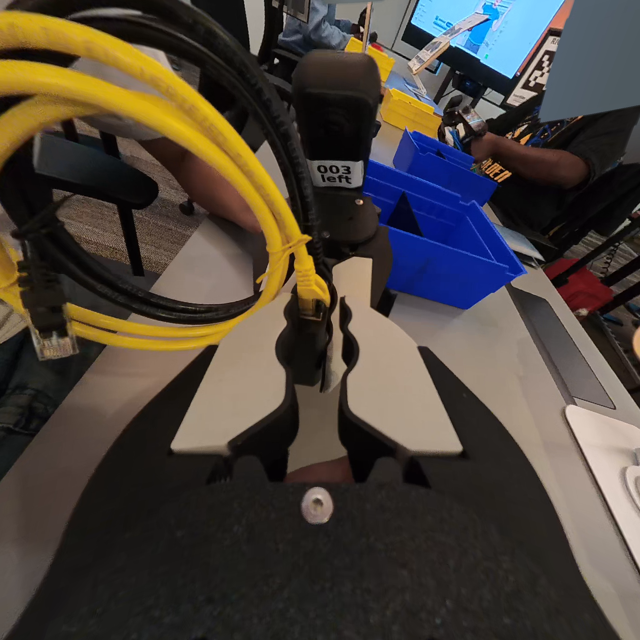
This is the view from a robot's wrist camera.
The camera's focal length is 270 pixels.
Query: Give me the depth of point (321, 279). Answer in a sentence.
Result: Its depth is about 13.2 cm.
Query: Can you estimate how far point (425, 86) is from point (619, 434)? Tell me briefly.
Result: Looks like 498.9 cm.
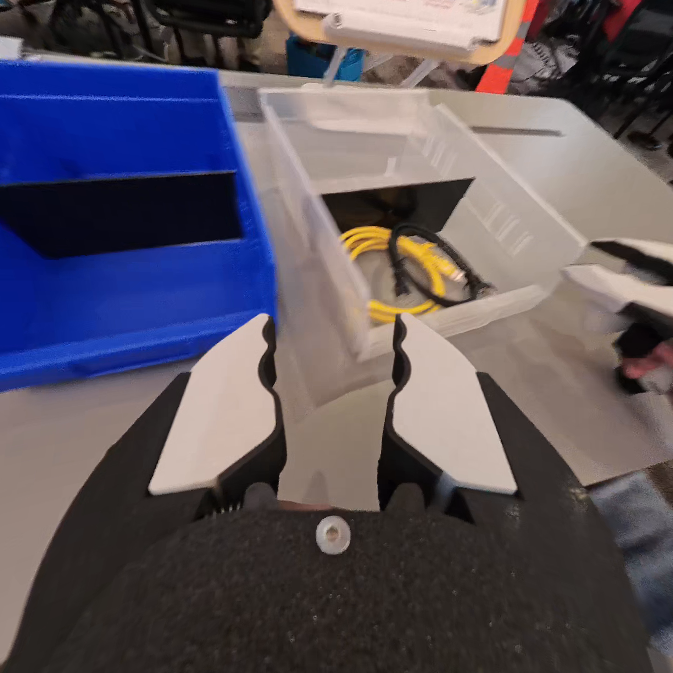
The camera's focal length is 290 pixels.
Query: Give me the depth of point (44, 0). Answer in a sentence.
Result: Its depth is about 187.1 cm.
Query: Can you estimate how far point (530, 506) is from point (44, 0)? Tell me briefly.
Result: Looks like 346.5 cm.
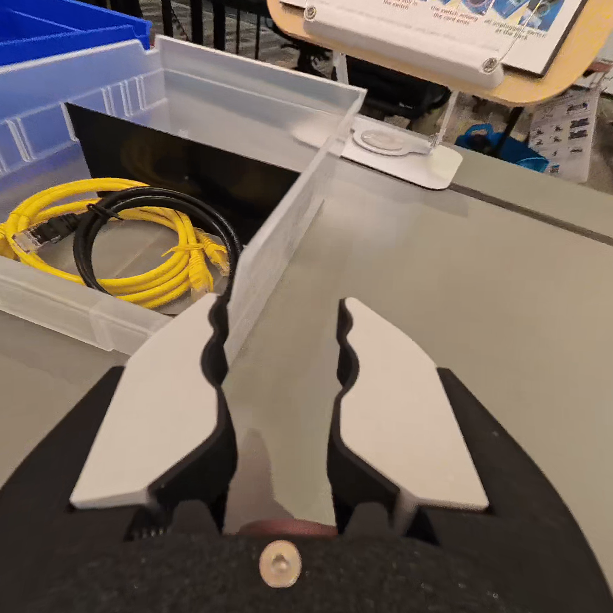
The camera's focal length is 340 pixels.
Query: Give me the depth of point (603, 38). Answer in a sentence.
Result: Its depth is about 33.5 cm.
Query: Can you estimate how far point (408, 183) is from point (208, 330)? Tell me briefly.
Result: Looks like 42.3 cm.
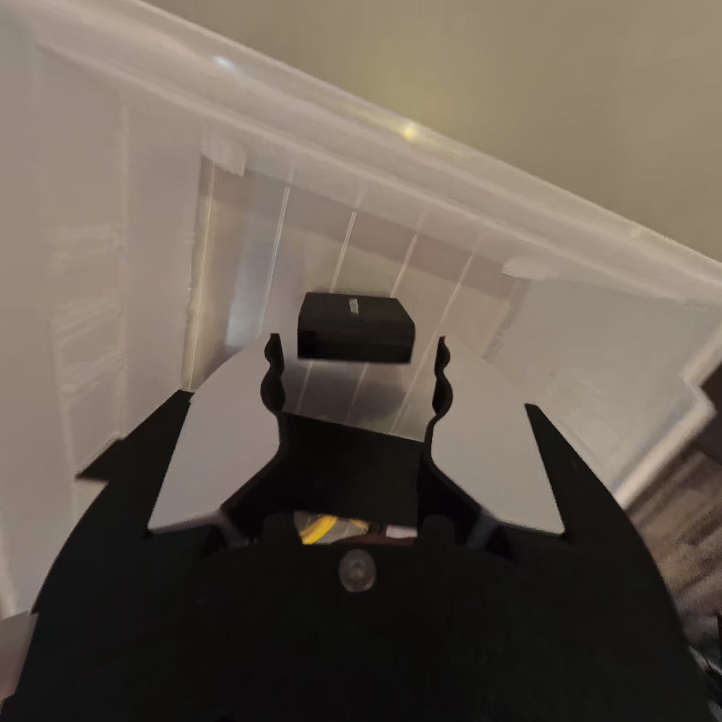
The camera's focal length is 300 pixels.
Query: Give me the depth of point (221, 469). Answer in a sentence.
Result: Its depth is about 6.9 cm.
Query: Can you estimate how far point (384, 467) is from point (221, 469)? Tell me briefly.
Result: Looks like 12.8 cm.
